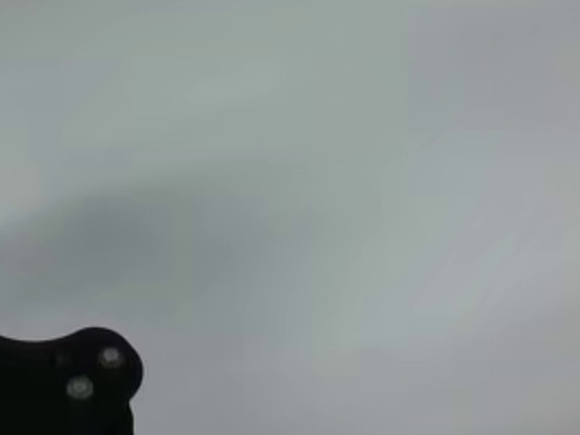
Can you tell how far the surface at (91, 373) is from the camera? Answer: approximately 25.8 cm
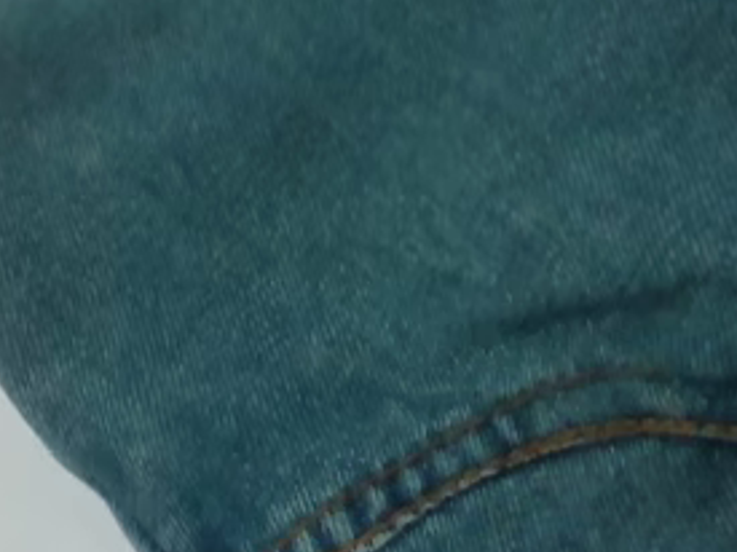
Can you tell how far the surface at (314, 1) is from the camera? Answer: approximately 26.2 cm
